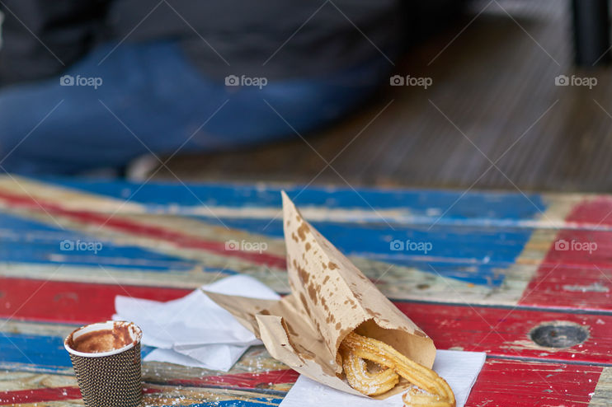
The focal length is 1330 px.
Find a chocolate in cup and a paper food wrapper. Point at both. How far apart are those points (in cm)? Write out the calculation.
Chocolate in cup: at (107, 367), depth ≈ 101.2 cm
Paper food wrapper: at (323, 309), depth ≈ 106.7 cm
Offset in the image plane ≈ 16.7 cm
Depth offset = 106.7 - 101.2 = 5.5 cm
Distance = √(offset in the image plane² + depth offset²) = √(16.7² + 5.5²) = 17.6 cm
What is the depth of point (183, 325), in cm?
113.6
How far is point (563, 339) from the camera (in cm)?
107.6
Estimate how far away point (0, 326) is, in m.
1.19
